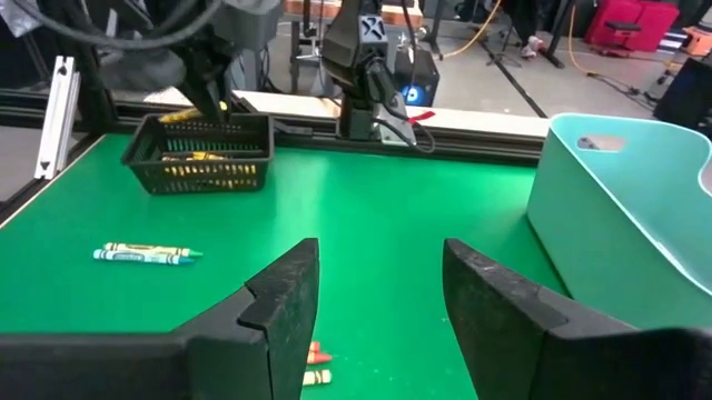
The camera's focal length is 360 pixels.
**Question:** Is the surface at (385, 163) at less than 20 cm from the camera?
**Answer:** No

**Question:** What distance is the surface at (112, 185) from the camera at?
**Answer:** Around 42.1 cm

**Question:** Please report the distance between the lens and the surface at (484, 330).
**Answer:** Around 8.1 cm

**Question:** Need depth of the surface at (461, 76) from the camera.
**Answer:** Around 333.0 cm

